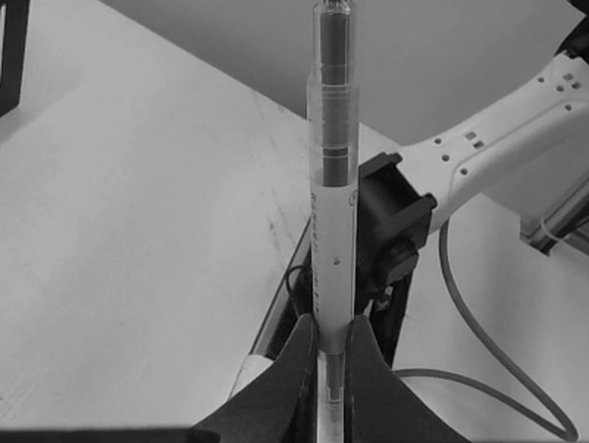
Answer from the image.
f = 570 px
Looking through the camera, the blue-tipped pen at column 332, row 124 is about 4.5 in away.
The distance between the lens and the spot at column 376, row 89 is 28.6 in.
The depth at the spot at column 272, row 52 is 29.1 in.
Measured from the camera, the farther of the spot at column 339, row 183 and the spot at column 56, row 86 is the spot at column 56, row 86.
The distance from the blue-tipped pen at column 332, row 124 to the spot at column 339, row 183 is 0.5 in.
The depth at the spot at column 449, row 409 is 19.9 in.
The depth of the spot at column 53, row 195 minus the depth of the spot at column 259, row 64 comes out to -9.7 in.
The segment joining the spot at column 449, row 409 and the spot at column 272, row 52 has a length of 18.9 in.
